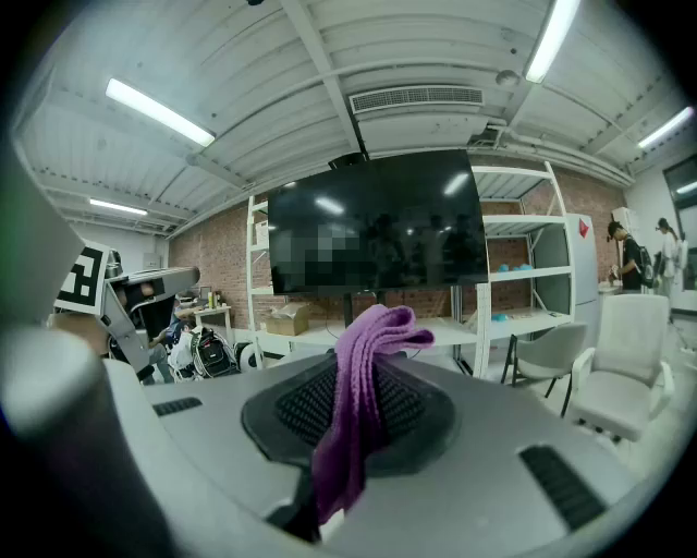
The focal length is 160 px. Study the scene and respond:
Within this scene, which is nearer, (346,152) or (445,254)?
(445,254)

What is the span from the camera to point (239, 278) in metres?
2.444

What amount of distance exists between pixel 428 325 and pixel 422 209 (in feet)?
3.724

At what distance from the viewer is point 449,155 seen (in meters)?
0.701

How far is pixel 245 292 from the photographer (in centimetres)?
240.1

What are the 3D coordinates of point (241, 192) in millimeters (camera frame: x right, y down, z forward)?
(-1909, -1461, 2362)

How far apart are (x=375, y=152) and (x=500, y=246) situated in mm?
1838

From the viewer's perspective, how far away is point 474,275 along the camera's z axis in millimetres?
734

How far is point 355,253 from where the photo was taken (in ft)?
2.925

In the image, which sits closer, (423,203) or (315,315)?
(423,203)

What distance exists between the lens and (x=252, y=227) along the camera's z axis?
152.5 cm

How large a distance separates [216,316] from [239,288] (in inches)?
35.27

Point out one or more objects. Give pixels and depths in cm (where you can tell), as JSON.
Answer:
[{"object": "TV screen", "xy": [381, 235], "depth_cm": 84.5}, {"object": "cloth", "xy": [359, 403]}]

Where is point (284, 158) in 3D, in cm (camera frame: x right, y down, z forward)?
(-100.2, -177.2, 206.6)

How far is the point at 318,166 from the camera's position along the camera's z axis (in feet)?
6.492

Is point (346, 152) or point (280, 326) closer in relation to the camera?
point (280, 326)

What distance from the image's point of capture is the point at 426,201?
2.509 ft

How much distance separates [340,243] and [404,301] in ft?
3.897
